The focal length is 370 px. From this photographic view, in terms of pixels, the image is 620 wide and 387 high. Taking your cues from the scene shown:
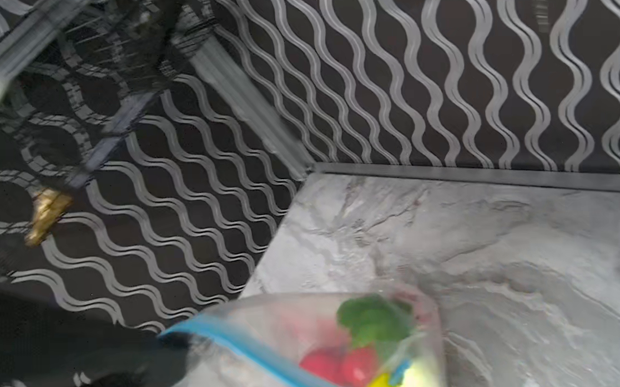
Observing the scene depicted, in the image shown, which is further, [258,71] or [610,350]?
[258,71]

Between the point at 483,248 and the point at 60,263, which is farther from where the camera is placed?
the point at 60,263

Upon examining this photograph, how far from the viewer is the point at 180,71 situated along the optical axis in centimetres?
63.7

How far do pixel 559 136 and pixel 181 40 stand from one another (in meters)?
0.529

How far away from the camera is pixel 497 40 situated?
0.368 meters

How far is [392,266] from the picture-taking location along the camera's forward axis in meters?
0.475

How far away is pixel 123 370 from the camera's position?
0.148 m

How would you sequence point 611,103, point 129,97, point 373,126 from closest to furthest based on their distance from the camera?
point 611,103 < point 129,97 < point 373,126

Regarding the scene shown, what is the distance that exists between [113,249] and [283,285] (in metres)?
0.243

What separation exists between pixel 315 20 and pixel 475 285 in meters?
0.362

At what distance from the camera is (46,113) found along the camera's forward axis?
0.527m

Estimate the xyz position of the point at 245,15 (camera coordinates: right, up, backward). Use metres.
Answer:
(-0.082, 0.226, -0.559)

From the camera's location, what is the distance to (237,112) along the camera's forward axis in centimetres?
69.9

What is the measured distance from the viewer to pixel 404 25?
0.425 meters

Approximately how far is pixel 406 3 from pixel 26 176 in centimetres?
48.4

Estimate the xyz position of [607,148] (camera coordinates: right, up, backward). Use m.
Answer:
(0.329, 0.048, -0.371)

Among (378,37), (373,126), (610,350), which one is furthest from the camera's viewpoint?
(373,126)

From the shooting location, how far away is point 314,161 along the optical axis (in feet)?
2.523

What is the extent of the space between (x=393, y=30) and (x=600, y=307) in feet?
1.148

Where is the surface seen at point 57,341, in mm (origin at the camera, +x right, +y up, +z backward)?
(-83, -48, -136)

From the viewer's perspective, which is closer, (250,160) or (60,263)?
(60,263)

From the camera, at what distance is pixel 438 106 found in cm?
48.0

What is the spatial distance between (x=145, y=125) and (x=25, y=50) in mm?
149
